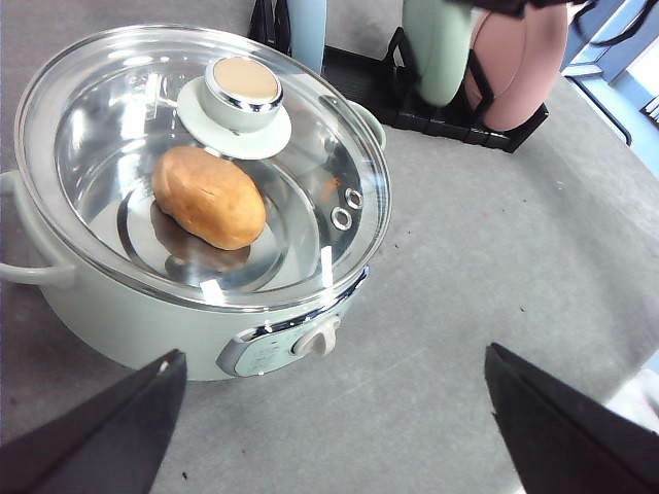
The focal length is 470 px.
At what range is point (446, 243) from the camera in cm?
56.1

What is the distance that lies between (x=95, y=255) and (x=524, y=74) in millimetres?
537

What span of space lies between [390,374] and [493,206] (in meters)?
0.310

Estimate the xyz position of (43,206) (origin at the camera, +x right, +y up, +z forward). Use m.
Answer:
(-0.161, 0.021, 0.253)

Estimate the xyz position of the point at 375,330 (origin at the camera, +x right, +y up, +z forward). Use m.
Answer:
(0.032, -0.082, 0.454)

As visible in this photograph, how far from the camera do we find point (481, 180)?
658 mm

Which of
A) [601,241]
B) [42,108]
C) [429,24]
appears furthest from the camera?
[601,241]

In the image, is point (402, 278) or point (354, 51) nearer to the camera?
point (402, 278)

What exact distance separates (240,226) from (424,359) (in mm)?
227

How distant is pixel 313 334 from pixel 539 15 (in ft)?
1.573

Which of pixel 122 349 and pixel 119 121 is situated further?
pixel 119 121

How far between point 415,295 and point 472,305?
2.81 inches

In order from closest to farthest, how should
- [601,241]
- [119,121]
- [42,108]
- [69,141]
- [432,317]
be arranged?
[42,108] < [69,141] < [119,121] < [432,317] < [601,241]

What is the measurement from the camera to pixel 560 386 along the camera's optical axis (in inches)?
4.03

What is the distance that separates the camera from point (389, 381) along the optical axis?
430 mm

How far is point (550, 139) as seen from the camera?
800 mm

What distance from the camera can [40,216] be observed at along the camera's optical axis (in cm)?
25.2

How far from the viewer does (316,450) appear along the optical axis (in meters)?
0.371

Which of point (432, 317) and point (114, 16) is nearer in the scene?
point (432, 317)

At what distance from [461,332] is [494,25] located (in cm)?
42.6

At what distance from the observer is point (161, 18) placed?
1.924ft

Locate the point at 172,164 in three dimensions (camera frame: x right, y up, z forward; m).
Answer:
(-0.124, 0.060, 0.342)

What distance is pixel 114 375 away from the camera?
0.346 metres
